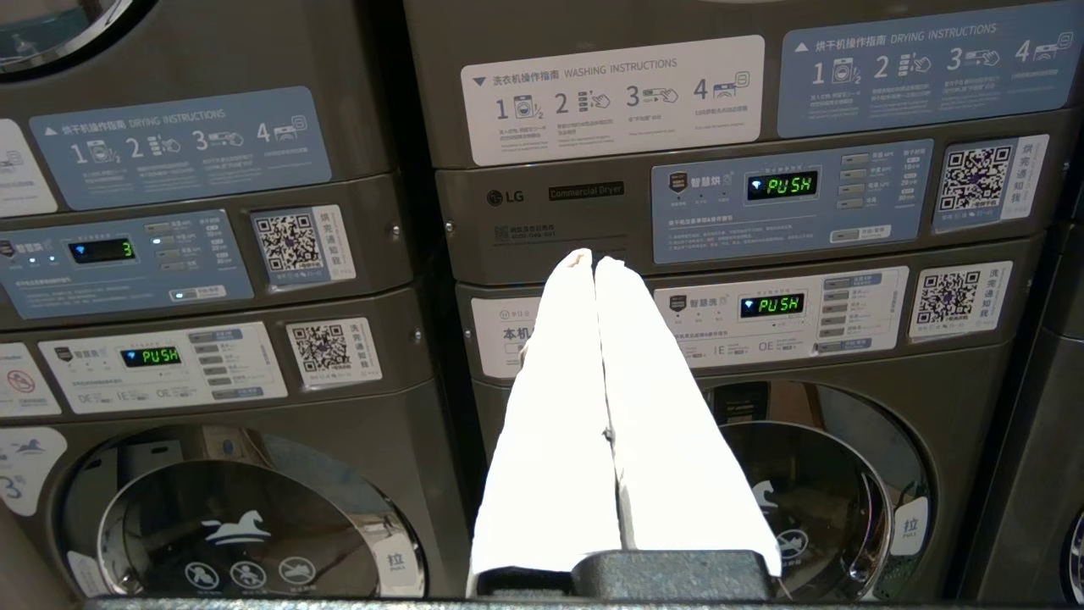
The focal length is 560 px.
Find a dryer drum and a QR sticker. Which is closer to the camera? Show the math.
Dryer drum: pixel (239, 515), depth ≈ 80.8 cm
QR sticker: pixel (976, 168), depth ≈ 56.2 cm
Comparison: 56.2 < 80.8
Closer: QR sticker
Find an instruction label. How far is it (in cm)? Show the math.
Position in the image: (667, 96)
Endpoints: (467, 117), (762, 87)
Size in pixels = √((762 − 467)² + (117 − 87)²) = 297 px
Physical size ≈ 28.6 cm
Depth = focal length × physical size / size in pixels = 560 × 28.6 / 297 = 53.9 cm
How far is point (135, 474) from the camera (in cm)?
77.1
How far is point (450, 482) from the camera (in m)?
0.785
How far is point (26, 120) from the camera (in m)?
0.557
